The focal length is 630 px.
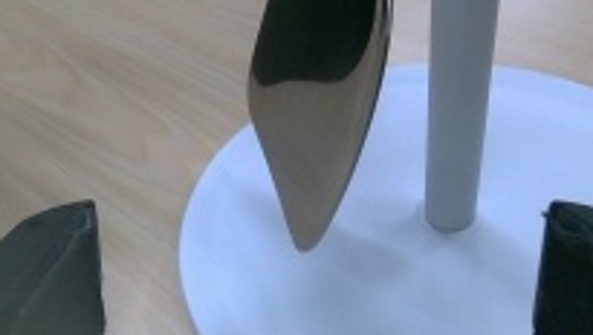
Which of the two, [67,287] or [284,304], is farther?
[284,304]

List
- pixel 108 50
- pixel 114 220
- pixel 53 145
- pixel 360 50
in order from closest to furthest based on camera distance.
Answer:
pixel 360 50 → pixel 114 220 → pixel 53 145 → pixel 108 50

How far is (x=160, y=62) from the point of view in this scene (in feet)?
1.239

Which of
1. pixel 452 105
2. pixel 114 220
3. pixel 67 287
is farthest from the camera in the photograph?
pixel 114 220

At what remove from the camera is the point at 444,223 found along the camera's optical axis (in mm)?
234

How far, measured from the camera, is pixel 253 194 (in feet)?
0.855

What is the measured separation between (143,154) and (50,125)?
6.7 centimetres

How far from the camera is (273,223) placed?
9.73 inches

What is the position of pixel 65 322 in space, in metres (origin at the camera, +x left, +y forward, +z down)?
(0.029, 0.078, 0.020)

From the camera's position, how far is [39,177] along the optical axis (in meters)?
0.301

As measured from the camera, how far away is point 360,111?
0.510ft

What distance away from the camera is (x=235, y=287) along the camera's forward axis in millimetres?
224

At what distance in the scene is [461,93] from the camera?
7.76 inches

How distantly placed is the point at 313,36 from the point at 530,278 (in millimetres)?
113

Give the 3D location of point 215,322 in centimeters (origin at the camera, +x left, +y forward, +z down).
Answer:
(2.8, 21.3, 5.3)

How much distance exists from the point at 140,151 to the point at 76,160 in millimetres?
32

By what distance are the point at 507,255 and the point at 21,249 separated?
182 millimetres

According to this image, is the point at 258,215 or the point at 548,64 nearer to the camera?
the point at 258,215

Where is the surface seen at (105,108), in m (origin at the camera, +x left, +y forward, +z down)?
(0.106, 0.345, -0.033)

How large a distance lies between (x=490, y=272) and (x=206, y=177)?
122 mm

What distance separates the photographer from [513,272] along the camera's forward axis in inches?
8.57

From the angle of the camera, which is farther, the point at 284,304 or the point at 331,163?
the point at 284,304

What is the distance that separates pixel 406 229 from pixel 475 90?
6.4cm
